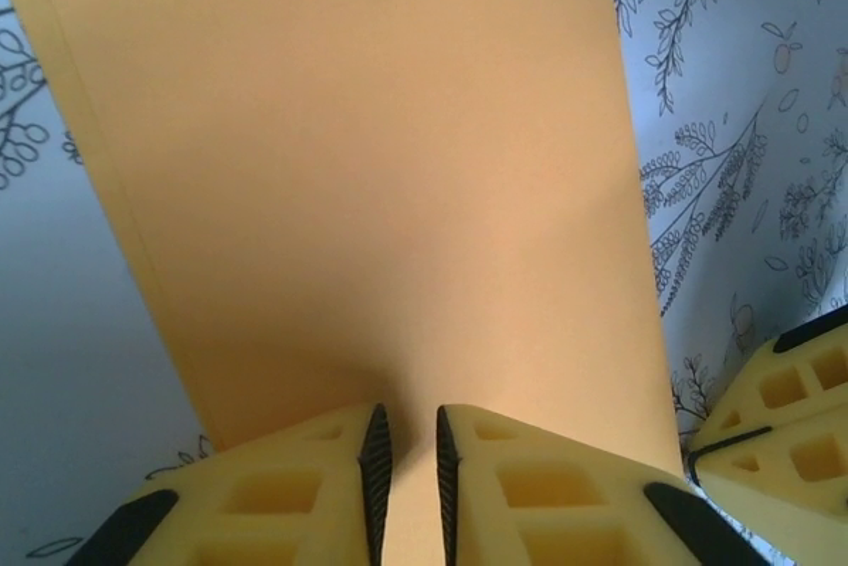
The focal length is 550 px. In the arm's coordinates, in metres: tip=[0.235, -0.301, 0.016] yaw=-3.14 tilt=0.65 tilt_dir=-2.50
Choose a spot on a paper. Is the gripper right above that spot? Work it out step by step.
Paper: at (342, 98)
Spot straight below the gripper: (400, 421)
Error right in the image ≈ -0.010 m
Error up in the image ≈ 0.055 m
Image right, in the arm's axes = (cos(yaw), sin(yaw)) = (cos(-3.14), sin(-3.14)) = (-1.000, -0.002)
Image up, in the arm's axes = (-sin(yaw), cos(yaw)) = (0.002, -1.000)
Move = error right × image right + error up × image up = -0.010 × (-1.000, -0.002) + 0.055 × (0.002, -1.000) = (0.010, -0.055) m
Goal = tip + move = (0.235, -0.301) + (0.010, -0.055) = (0.245, -0.356) m
Distance to move = √(0.010² + (-0.055)²) = 0.056 m
Lined up (within 0.02 m)? 0.056 ≥ 0.02, so no
